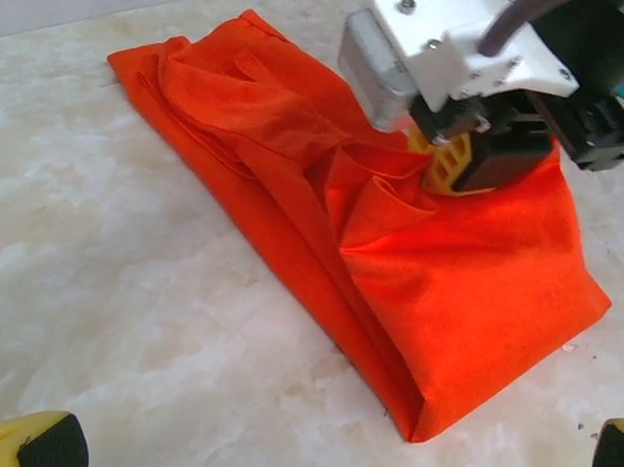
How far to go forward till I'm level with the orange cloth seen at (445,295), in mm? No need to be exact. Answer: 155 mm
So is the orange cloth left of the fingers, or right of them? Answer: right
